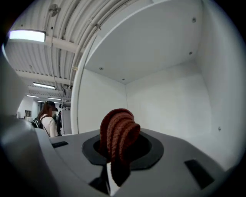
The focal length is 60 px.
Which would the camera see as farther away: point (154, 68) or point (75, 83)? Point (154, 68).
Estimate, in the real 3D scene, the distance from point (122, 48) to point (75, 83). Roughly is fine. About 18 centimeters.
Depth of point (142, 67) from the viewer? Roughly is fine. About 22 centimeters.
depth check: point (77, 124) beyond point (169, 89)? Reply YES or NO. NO.
